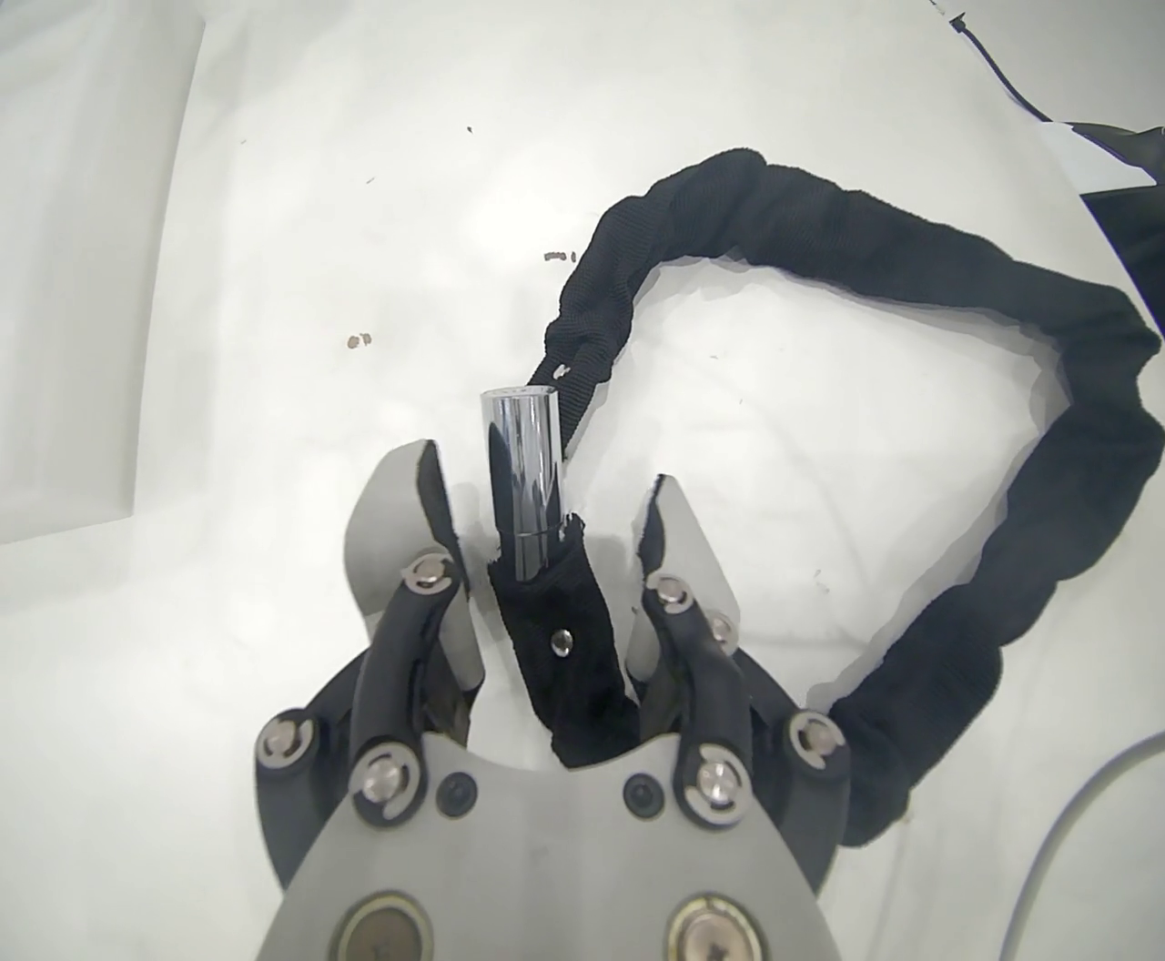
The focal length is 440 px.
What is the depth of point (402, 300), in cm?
16.4
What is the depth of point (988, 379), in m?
0.136
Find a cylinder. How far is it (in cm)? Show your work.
Location: (523, 435)
Edge pixels: (518, 388), (535, 575)
Size in the image = √((535 - 518)² + (575 - 388)²) = 188 px
Actual size ≈ 4.7 cm
Distance from the camera = focal length × actual size / size in the image = 440 × 4.7 / 188 = 11.0 cm
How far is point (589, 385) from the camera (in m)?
0.135
